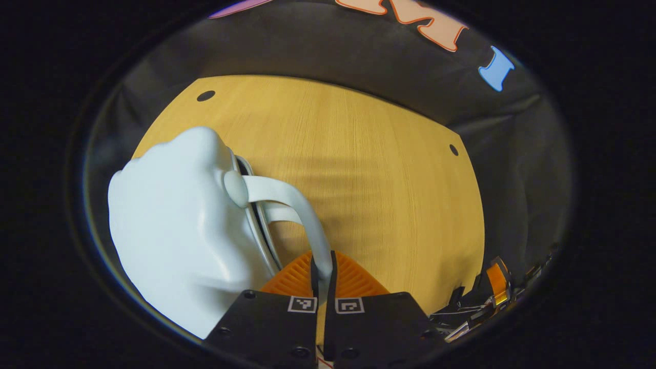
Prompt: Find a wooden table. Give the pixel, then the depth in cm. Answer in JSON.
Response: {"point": [369, 175], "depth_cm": 32.3}

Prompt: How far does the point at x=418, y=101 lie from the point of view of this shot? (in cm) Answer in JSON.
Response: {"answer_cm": 42.6}

